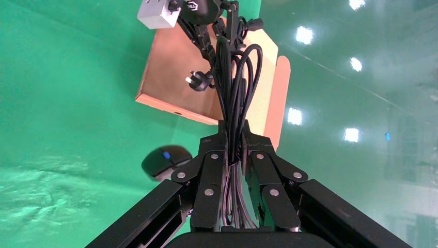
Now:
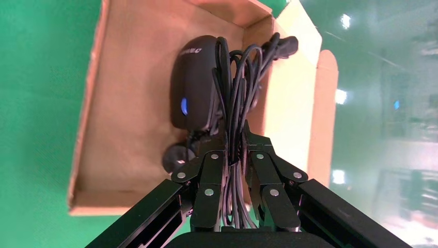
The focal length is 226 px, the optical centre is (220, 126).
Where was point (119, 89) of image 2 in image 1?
[159, 54]
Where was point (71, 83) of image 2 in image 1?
[139, 48]
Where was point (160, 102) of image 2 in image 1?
[177, 65]
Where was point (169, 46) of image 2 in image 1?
[185, 39]
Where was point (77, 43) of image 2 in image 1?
[144, 31]
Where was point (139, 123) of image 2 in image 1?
[166, 72]
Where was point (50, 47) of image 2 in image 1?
[133, 31]
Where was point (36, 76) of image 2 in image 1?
[126, 42]
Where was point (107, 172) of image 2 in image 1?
[148, 91]
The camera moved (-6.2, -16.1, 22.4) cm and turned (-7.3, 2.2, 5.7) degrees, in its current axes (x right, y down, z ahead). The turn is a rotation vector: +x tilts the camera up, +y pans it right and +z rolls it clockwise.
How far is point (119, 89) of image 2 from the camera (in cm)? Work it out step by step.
In image 1: (159, 54)
Lens distortion: small
Without the rotation = (159, 54) rotated by (7.3, -2.2, -5.7) degrees = (138, 27)
Disparity in y = 27 - 89 = -62 px
Pixels from centre = 27 - 126 = -99 px
Depth = (focal length · move down - pixels from centre · move ahead) / disparity = (226 · (-16.1) - (-99) · 22.4) / (-62) = (-3638.6 - (-2217.6)) / (-62) = -1421 / (-62) = 22.9 cm
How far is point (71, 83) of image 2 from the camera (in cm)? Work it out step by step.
In image 1: (139, 48)
Lens distortion: small
Without the rotation = (139, 48) rotated by (7.3, -2.2, -5.7) degrees = (115, 22)
Disparity in y = 22 - 83 = -61 px
Pixels from centre = 22 - 126 = -104 px
Depth = (focal length · move down - pixels from centre · move ahead) / disparity = (226 · (-16.1) - (-104) · 22.4) / (-61) = (-3638.6 - (-2329.6)) / (-61) = -1309 / (-61) = 21.5 cm
